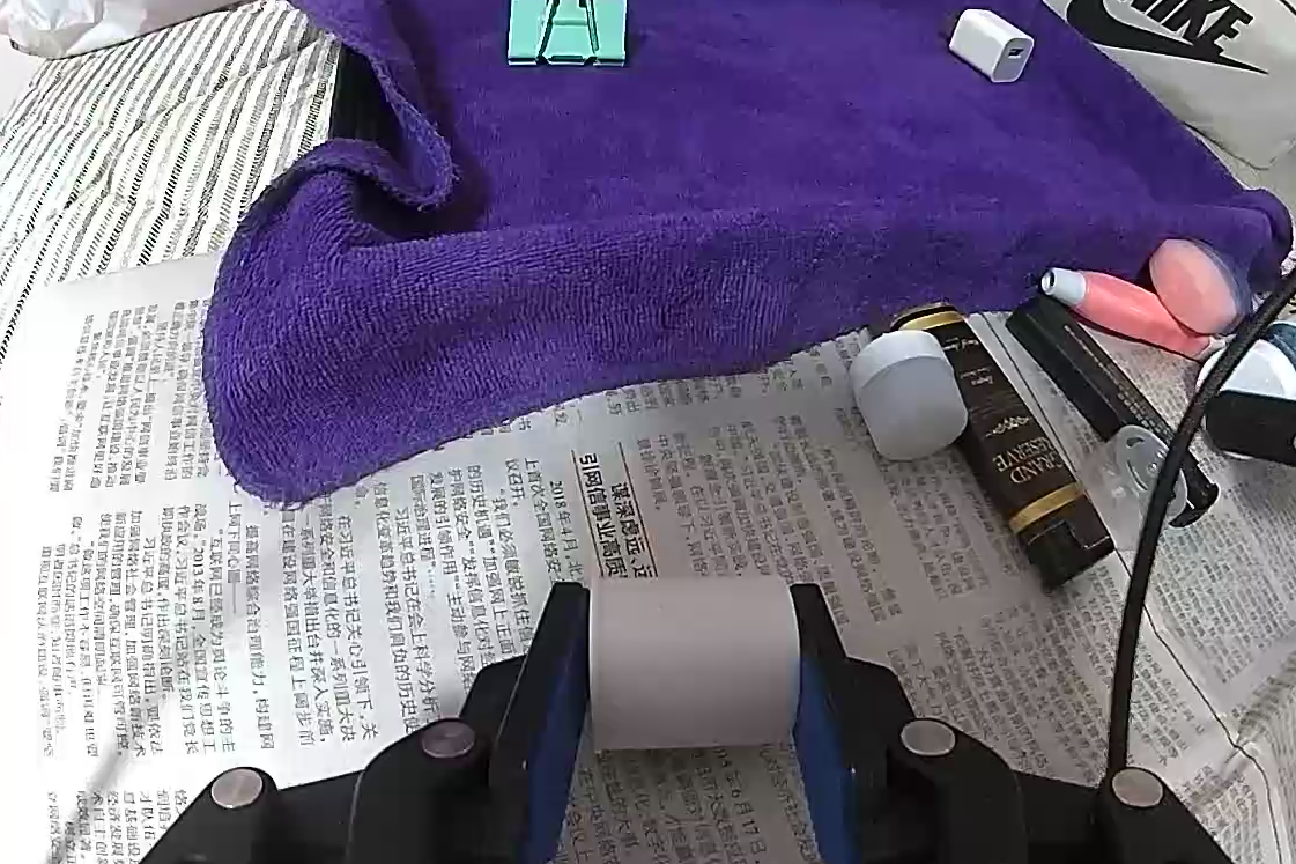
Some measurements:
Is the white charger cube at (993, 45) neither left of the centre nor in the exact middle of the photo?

yes

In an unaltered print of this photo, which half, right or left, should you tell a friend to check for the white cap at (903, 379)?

right

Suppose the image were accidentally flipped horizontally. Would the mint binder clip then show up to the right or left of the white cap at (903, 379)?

right

